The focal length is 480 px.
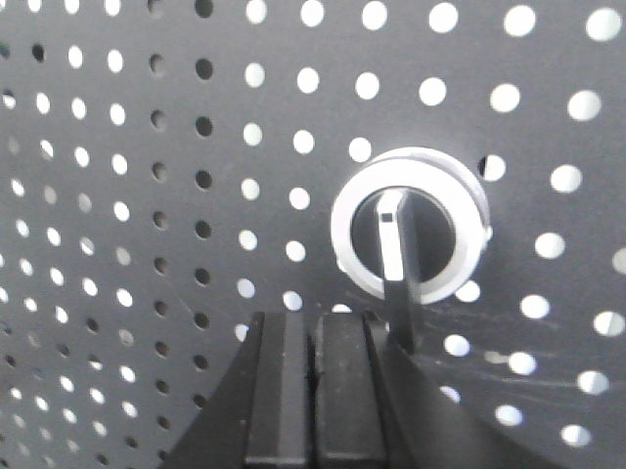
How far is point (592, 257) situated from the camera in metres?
0.12

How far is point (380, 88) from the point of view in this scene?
0.13 m

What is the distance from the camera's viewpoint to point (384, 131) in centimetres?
13.5

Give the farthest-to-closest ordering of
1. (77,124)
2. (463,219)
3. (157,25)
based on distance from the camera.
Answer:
(77,124) → (157,25) → (463,219)

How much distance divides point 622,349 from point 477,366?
0.04 meters

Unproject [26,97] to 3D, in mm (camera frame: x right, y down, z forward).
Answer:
(-99, -43, 170)

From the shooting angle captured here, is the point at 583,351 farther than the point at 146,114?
No

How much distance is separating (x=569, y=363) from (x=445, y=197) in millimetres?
61

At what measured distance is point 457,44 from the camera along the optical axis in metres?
0.12

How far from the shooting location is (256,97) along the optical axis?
144 mm

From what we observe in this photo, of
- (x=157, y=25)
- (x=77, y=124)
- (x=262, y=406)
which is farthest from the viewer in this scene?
(x=77, y=124)

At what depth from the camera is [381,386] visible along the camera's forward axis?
0.08 m

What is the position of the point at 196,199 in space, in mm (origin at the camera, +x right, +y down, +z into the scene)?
(-38, -7, 160)

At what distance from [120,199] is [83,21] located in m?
0.06

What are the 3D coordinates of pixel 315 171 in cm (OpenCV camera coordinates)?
(0.1, -1.5, 14.4)

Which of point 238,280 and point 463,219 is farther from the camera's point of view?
point 238,280

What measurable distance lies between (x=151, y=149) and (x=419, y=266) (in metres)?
0.10

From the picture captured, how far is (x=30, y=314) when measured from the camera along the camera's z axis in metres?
0.20

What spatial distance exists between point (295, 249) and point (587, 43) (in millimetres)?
93

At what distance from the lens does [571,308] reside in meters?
0.13

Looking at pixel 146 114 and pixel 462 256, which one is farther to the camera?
pixel 146 114

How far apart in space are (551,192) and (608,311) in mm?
35

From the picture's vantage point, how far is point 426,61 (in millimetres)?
127
